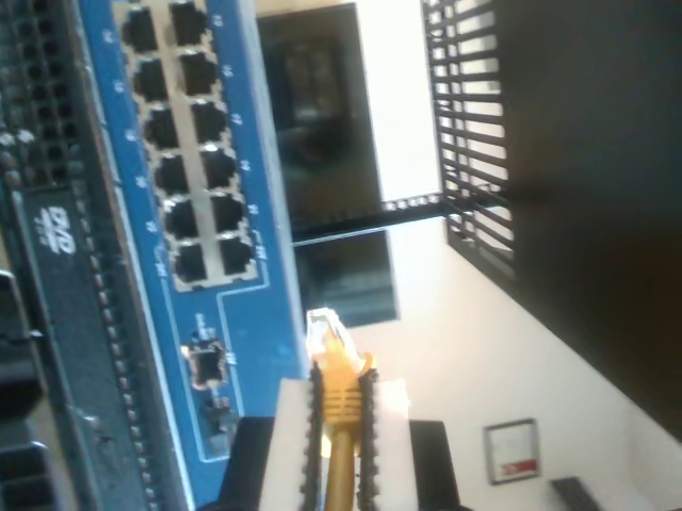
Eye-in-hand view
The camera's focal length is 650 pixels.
camera depth of the blue network switch at (250, 287) = 8.3 inches
the spot at pixel (633, 216) compared to the spot at pixel (236, 77), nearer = the spot at pixel (236, 77)
the spot at pixel (103, 52) range from camera = 7.4 inches
